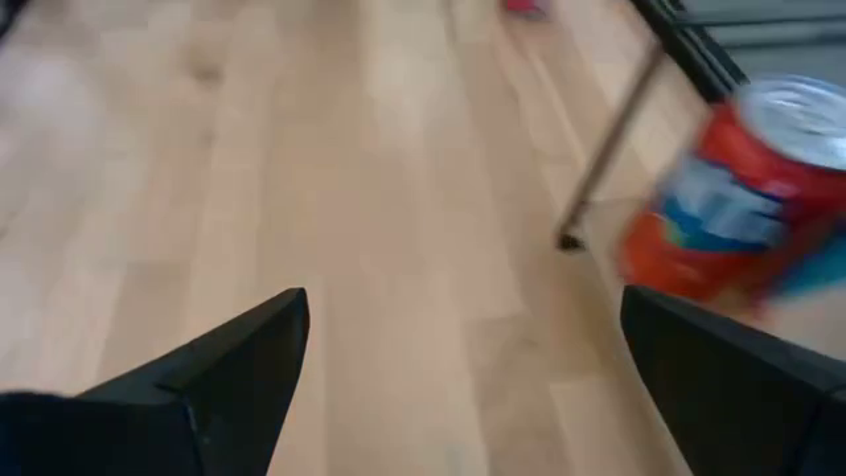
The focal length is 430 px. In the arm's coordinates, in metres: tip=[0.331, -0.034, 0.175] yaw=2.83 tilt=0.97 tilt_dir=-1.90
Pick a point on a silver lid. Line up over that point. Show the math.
Silver lid: pixel (791, 106)
Where the gripper would land: (434, 436)
Error right in the picture ≈ 0.137 m
Error up in the picture ≈ 0.093 m
Picture right, in the arm's axes = (cos(yaw), sin(yaw)) = (cos(2.83), sin(2.83)) = (-0.952, 0.307)
Picture up, in the arm's axes = (-sin(yaw), cos(yaw)) = (-0.307, -0.952)
Move = error right × picture right + error up × picture up = 0.137 × (-0.952, 0.307) + 0.093 × (-0.307, -0.952) = (-0.159, -0.046) m
Goal = tip + move = (0.331, -0.034) + (-0.159, -0.046) = (0.172, -0.080) m
Length of the move = √((-0.159)² + (-0.046)²) = 0.166 m
Lined up to begin with (within 0.02 m)? 0.166 ≥ 0.02, so no
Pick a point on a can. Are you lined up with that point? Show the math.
Can: pixel (742, 212)
Where the gripper would land: (434, 436)
Error right in the picture ≈ 0.124 m
Error up in the picture ≈ 0.062 m
Picture right, in the arm's axes = (cos(yaw), sin(yaw)) = (cos(2.83), sin(2.83)) = (-0.952, 0.307)
Picture up, in the arm's axes = (-sin(yaw), cos(yaw)) = (-0.307, -0.952)
Move = error right × picture right + error up × picture up = 0.124 × (-0.952, 0.307) + 0.062 × (-0.307, -0.952) = (-0.137, -0.021) m
Goal = tip + move = (0.331, -0.034) + (-0.137, -0.021) = (0.194, -0.055) m
Length of the move = √((-0.137)² + (-0.021)²) = 0.139 m
Lined up (within 0.02 m)? 0.139 ≥ 0.02, so no
